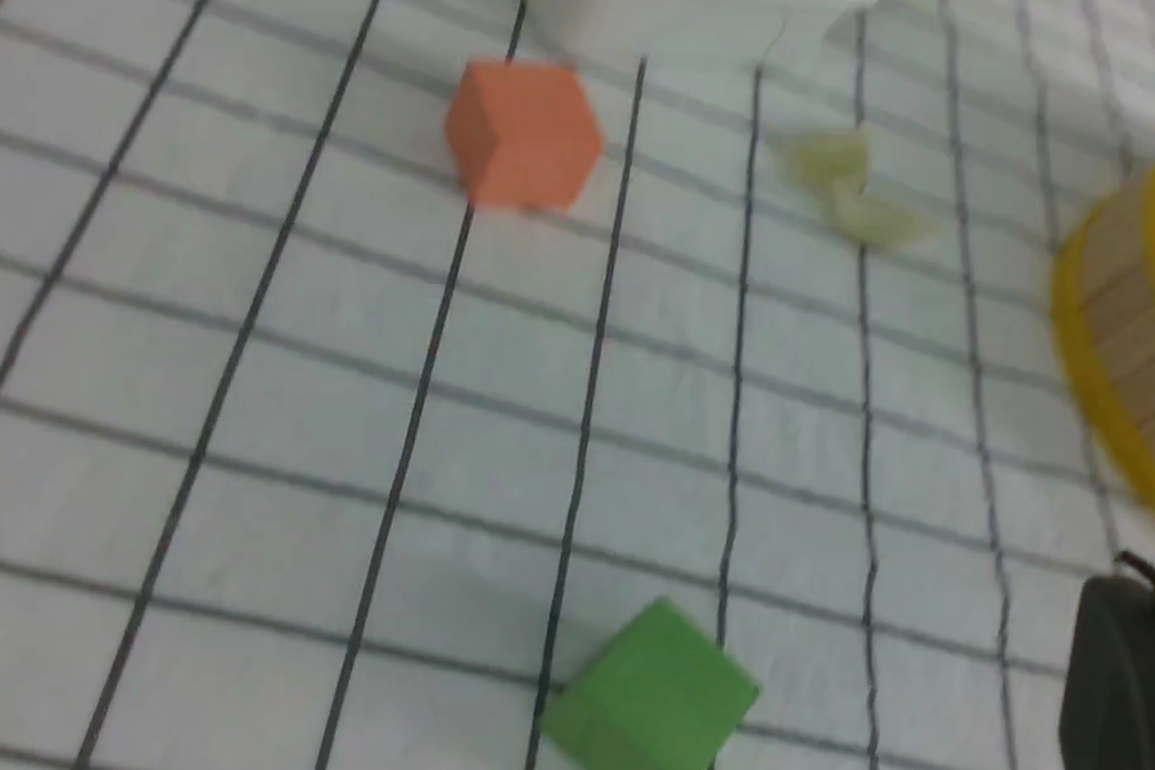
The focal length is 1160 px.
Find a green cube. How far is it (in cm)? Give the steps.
Pixel: (652, 707)
Edges: (598, 658), (709, 763)
Size in pixels = sqrt((709 - 598)**2 + (763 - 658)**2) = 153 px
Physical size ~ 3.6 cm
Distance = focal length * physical size / size in pixels = 1160 * 3.6 / 153 = 27.3 cm
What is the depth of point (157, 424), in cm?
29.6
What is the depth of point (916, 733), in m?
0.344
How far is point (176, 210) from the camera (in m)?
0.334
